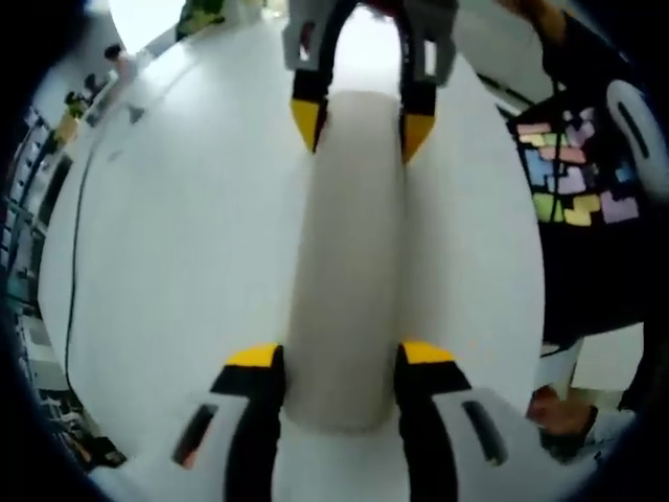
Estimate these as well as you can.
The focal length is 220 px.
[request] Work out how far pixel [234, 101] is from the camera's viewpoint.
[reply] roughly 19.0 centimetres
[request] the depth at pixel [475, 393]?
[reply] roughly 5.1 centimetres
[request] I'd like the distance from the camera to pixel [372, 66].
[reply] roughly 20.8 centimetres
[request] Distance to pixel [206, 85] exceeds distance to pixel [316, 383] by how much?
[reply] roughly 12.9 centimetres
[request] I want to know how far pixel [369, 396] is from the camera.
[reply] roughly 8.6 centimetres
[request] how far is it pixel [372, 66] to pixel [475, 393]
[reply] roughly 32.6 centimetres
[request] How far back from the lens is pixel [381, 416]?
[reply] roughly 8.6 centimetres
